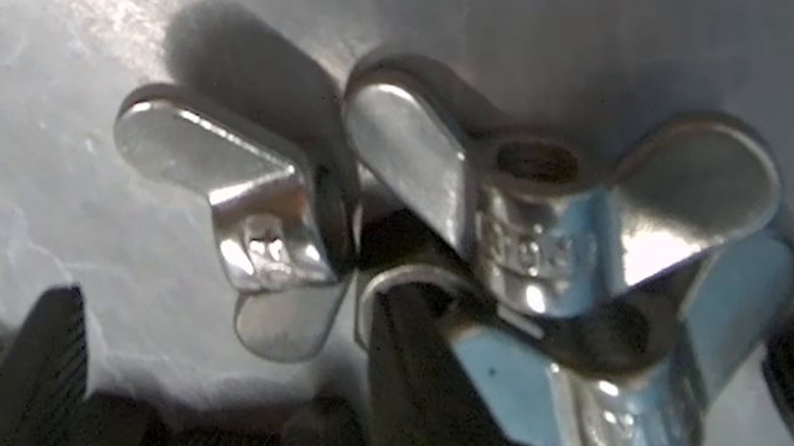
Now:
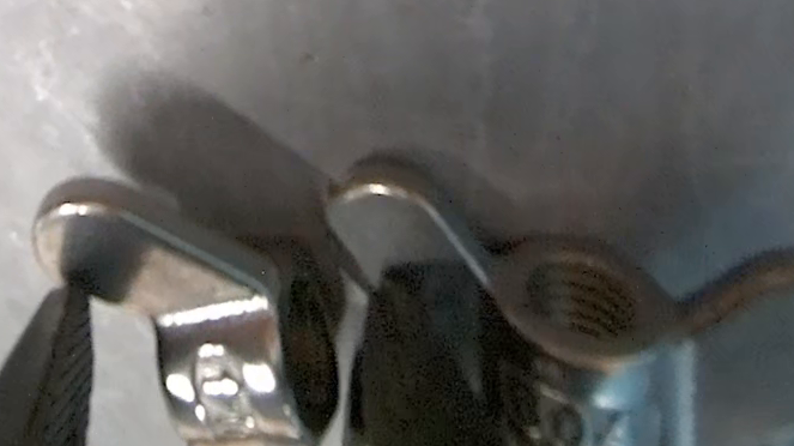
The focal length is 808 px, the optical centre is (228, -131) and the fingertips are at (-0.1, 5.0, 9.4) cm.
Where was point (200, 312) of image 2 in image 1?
[247, 185]
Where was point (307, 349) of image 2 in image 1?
[332, 216]
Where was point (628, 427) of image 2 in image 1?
[572, 251]
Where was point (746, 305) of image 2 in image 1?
[658, 153]
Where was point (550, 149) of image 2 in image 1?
[516, 53]
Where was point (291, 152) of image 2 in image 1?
[316, 64]
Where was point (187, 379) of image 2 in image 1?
[237, 243]
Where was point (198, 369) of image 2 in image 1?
[246, 234]
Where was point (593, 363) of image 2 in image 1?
[544, 201]
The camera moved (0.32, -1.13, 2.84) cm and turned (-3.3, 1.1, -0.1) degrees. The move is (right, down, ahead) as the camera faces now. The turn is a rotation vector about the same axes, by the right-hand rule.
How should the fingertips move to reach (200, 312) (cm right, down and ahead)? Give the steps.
In image 1: (247, 185)
Lens distortion: small
Corrected for the turn = (247, 185) rotated by (3.3, -1.1, 0.1) degrees = (231, 132)
Parallax in y = 132 - 312 = -180 px
Pixels from centre = 132 - (-131) = 263 px
Depth = (focal length * move down - pixels from centre * move ahead) / parallax = (808 * (-1.13) - 263 * 2.84) / (-180) = (-913.04 - 746.92) / (-180) = -1659.96 / (-180) = 9.2 cm
Right of the camera ~ -0.3 cm
Down from the camera ~ 4.7 cm
From the fingertips = (right, down, depth) - fingertips = (-0.3, 4.7, 9.2) - (-0.1, 5.0, 9.4) = (-0.2, -0.3, -0.2) cm
Would the fingertips close on that exact spot? yes
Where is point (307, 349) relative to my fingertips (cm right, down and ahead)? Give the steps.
In image 1: (332, 216)
Lens distortion: small
Corrected for the turn = (332, 216) rotated by (3.3, -1.1, 0.1) degrees = (314, 162)
Parallax in y = 162 - 349 = -187 px
Pixels from centre = 162 - (-131) = 293 px
Depth = (focal length * move down - pixels from centre * move ahead) / parallax = (808 * (-1.13) - 293 * 2.84) / (-187) = (-913.04 - 832.12) / (-187) = -1745.16 / (-187) = 9.3 cm
Right of the camera ~ 0.9 cm
Down from the camera ~ 5.2 cm
From the fingertips = (right, down, depth) - fingertips = (0.9, 5.2, 9.3) - (-0.1, 5.0, 9.4) = (1.0, 0.2, -0.1) cm
Would the fingertips close on that exact spot? yes
